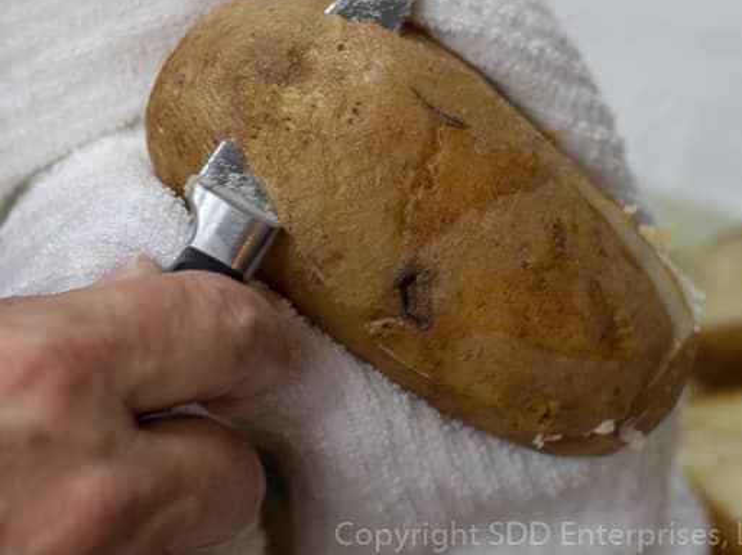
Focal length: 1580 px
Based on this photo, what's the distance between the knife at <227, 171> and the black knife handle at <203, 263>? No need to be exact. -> 0.03 m
